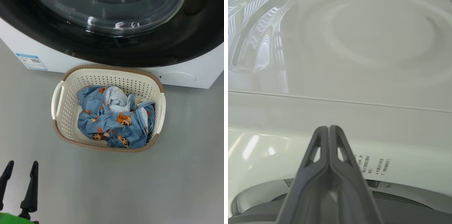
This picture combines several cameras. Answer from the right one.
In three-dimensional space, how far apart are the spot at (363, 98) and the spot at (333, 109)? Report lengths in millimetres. ~36 millimetres
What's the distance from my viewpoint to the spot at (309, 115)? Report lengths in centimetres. 22.9 centimetres.
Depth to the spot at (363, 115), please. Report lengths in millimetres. Roughly 236 millimetres from the viewpoint.
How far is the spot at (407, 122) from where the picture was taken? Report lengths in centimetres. Around 23.2 centimetres.
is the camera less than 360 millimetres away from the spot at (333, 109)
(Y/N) Y.
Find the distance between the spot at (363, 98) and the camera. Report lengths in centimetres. 25.0 centimetres or so.
